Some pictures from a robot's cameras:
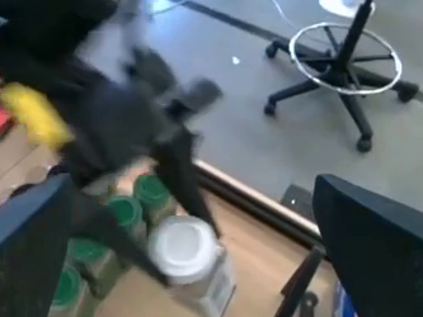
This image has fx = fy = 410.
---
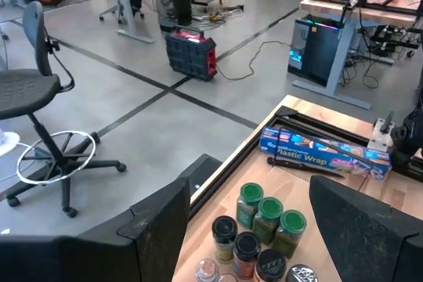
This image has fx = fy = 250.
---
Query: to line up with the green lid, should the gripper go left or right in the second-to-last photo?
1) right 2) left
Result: 2) left
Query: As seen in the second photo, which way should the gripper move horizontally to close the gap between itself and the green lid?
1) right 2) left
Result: 1) right
